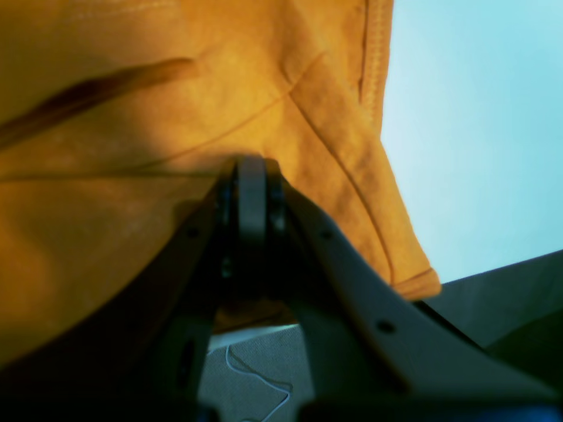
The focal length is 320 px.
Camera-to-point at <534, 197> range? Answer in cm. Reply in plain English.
Roughly 15.5 centimeters.
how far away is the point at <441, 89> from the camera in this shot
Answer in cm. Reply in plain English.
About 12.7 centimeters from the camera.
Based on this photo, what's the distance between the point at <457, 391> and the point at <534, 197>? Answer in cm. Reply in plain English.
About 14.4 centimeters apart.
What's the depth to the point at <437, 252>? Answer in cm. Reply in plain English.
About 14.6 centimeters.
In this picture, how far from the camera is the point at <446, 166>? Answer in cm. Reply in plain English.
Roughly 13.6 centimeters.
